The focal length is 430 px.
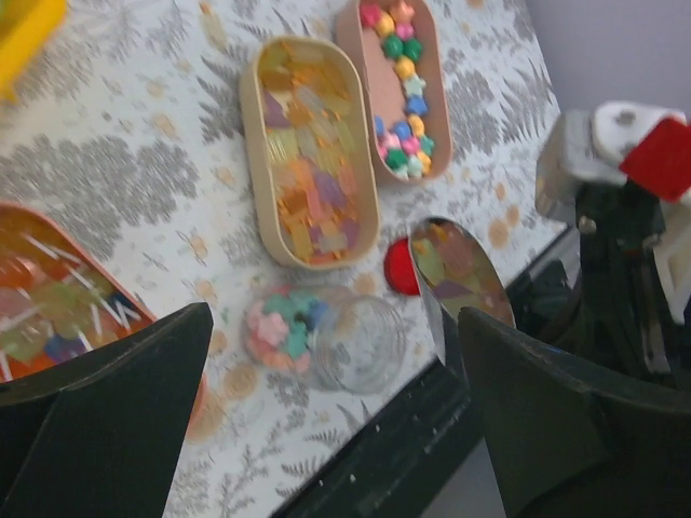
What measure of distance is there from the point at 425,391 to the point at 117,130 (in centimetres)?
38.4

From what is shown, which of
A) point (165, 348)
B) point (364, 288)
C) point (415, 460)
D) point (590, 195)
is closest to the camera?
point (165, 348)

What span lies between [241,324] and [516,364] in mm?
280

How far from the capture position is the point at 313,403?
385 mm

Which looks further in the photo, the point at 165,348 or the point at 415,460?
the point at 415,460

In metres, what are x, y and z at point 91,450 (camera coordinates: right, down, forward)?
(-0.046, 0.035, 0.078)

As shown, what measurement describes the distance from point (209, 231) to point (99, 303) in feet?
0.323

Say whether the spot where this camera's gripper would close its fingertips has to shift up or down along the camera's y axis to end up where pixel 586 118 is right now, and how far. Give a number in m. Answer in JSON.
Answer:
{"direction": "up", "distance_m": 0.070}

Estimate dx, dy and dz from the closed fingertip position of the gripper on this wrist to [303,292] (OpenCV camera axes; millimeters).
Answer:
(-25, 6, 193)

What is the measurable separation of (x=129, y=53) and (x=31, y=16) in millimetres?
86

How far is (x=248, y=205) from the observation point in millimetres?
358

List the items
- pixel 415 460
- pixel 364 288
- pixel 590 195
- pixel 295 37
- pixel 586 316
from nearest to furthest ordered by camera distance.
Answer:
pixel 590 195
pixel 586 316
pixel 295 37
pixel 364 288
pixel 415 460

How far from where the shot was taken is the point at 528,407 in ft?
0.312

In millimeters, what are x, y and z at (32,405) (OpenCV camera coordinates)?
(-46, 22, 64)

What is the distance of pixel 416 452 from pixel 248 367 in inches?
8.65

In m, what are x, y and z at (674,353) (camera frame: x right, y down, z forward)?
(0.120, 0.032, 0.149)

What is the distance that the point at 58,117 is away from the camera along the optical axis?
28.5 cm

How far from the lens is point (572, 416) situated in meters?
0.077

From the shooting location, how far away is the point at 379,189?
0.435 meters

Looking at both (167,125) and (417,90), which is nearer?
(167,125)

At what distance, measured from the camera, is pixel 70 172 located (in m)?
0.288

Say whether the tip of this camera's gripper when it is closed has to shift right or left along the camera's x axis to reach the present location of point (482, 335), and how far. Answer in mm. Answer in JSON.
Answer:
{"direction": "right", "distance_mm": 44}

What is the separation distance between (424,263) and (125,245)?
8.67 inches

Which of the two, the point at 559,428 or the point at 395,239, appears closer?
the point at 559,428

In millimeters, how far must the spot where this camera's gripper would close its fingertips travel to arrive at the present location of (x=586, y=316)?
106

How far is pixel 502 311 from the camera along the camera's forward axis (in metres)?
0.233

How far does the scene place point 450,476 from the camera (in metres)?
0.477
